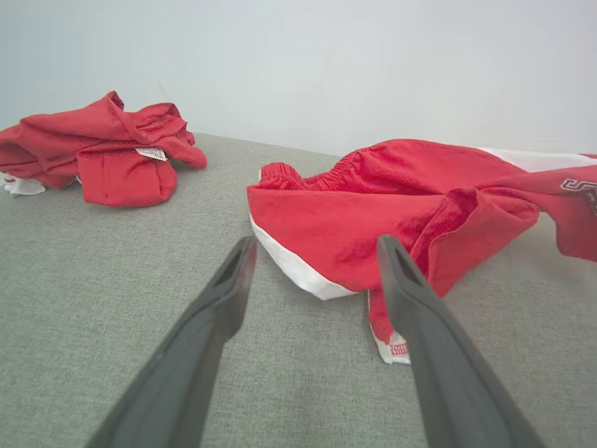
(1) What's the camera depth reading for pixel (x=189, y=126) in cm? A rough figure will do. Use a full sentence.
Solution: In camera coordinates, pixel (x=189, y=126) has a depth of 68 cm.
(2) Taking depth into account, what's the distance between pixel (x=91, y=31) and pixel (x=471, y=246) in cm? A rough figure will do. Use a full sentence.
Solution: Between pixel (x=91, y=31) and pixel (x=471, y=246), the distance is 77 cm.
(3) What's the camera's distance to pixel (x=471, y=246) in cm? A rough figure will do. Use a full sentence.
Solution: Pixel (x=471, y=246) sits 21 cm from the camera.
(4) Find the depth of pixel (x=91, y=31). Answer in cm. A rough figure will do. Use a full sentence.
Solution: From the lens, pixel (x=91, y=31) is about 61 cm away.
(5) I'm wondering how far pixel (x=164, y=290) is from pixel (x=476, y=384). Answer in cm. A rough figure will do. Use a full sentence.
Solution: Pixel (x=164, y=290) lies at a distance from pixel (x=476, y=384) of about 21 cm.
